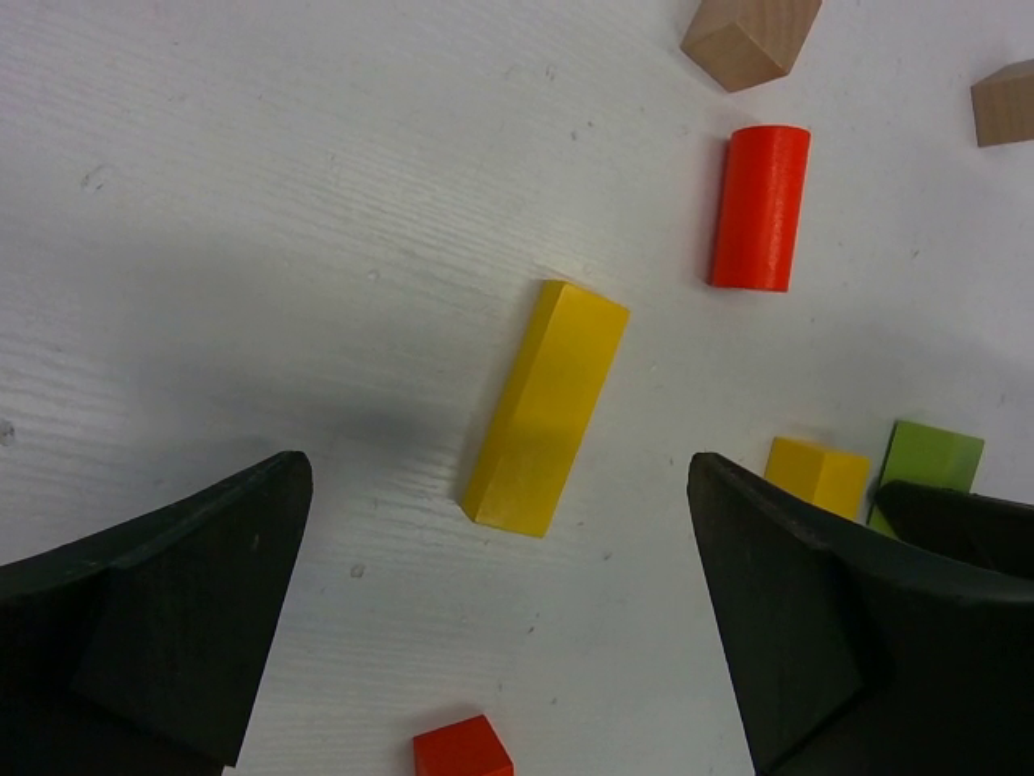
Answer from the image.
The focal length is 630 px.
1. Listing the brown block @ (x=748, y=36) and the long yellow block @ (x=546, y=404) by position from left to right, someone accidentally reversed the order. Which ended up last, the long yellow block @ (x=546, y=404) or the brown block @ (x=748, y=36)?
the long yellow block
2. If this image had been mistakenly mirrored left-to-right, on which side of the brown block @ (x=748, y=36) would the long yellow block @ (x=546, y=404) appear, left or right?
right
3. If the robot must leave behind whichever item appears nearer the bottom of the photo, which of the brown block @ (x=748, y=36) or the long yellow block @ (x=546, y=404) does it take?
the brown block
